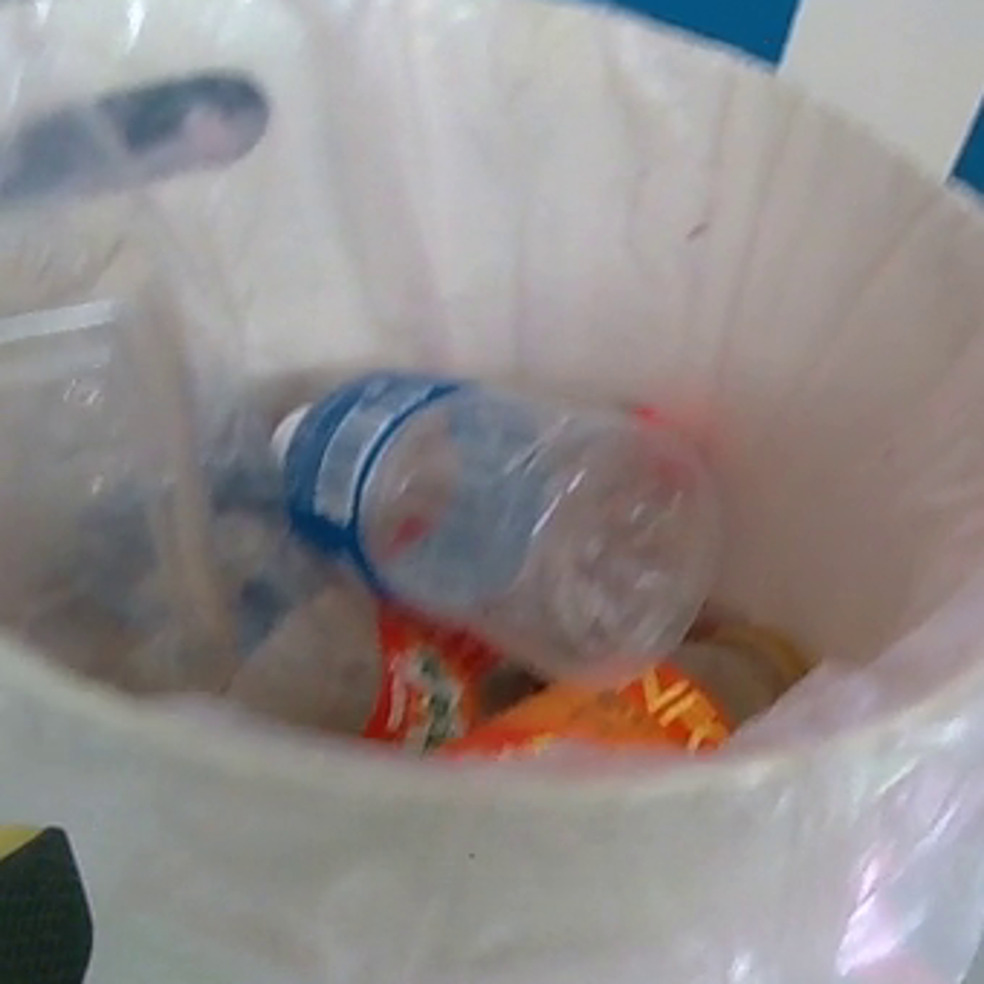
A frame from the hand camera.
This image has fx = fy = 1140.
What's the depth to the blue-labelled bottle in centimeters? Use a full sentence.
Answer:
The distance from the camera to the blue-labelled bottle is 28.7 cm.
Test: the blue-labelled bottle width greater than 7.9 cm? True or false?
Answer:
false
Can you estimate how long the blue-labelled bottle is in centimeters? Use a full sentence.
Answer:
Taking its longest dimension, the blue-labelled bottle measures about 12.2 cm.
